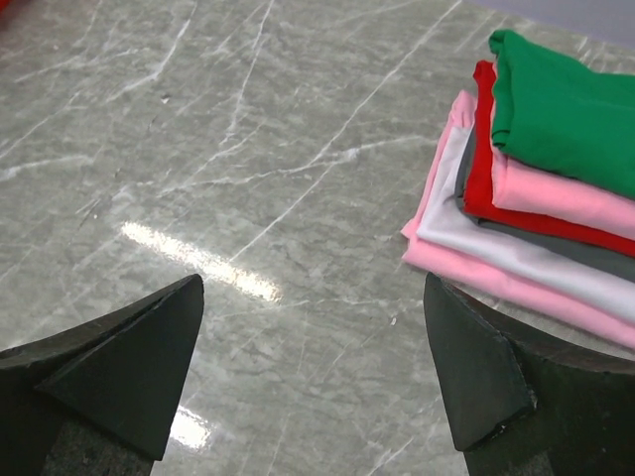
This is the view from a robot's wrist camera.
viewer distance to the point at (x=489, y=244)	34.9 centimeters
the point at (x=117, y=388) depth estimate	8.8 centimeters
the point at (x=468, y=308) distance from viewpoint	10.5 centimeters
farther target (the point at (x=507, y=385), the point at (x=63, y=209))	the point at (x=63, y=209)
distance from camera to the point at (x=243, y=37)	49.3 centimeters
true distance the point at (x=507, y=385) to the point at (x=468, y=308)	2.8 centimeters
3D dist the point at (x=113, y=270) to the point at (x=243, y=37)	32.4 centimeters
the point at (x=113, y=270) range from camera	39.3 centimeters
